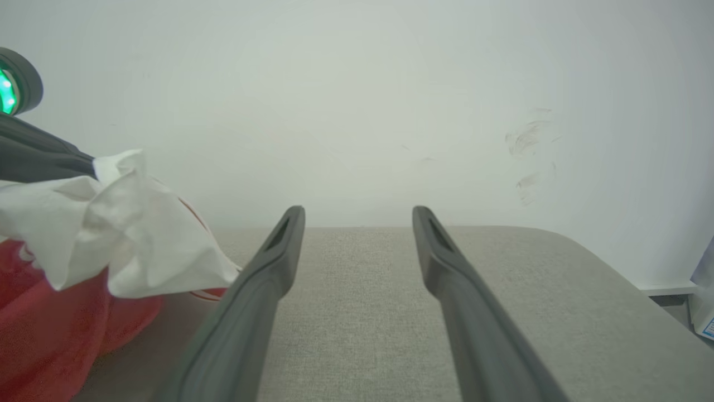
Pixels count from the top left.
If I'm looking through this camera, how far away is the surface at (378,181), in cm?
56.9

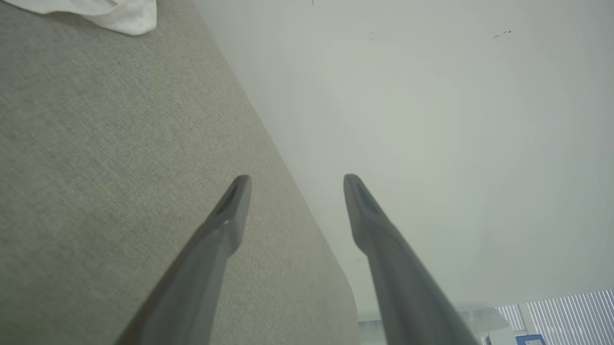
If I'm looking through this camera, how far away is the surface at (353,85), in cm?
55.8

